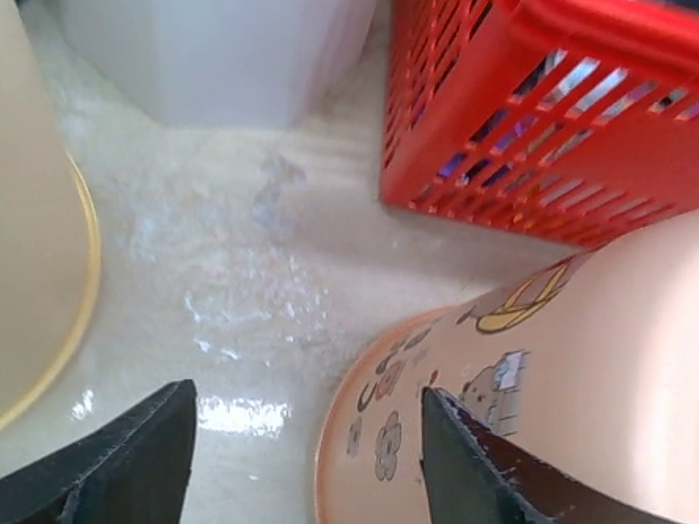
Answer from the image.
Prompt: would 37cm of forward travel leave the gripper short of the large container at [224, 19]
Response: No

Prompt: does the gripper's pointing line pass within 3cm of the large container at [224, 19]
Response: No

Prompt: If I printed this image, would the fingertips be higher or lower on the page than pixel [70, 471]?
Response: Higher

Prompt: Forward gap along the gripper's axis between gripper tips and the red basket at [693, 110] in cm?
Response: 16.4

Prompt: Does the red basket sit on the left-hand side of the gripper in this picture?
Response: No

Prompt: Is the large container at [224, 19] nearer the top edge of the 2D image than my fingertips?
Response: Yes

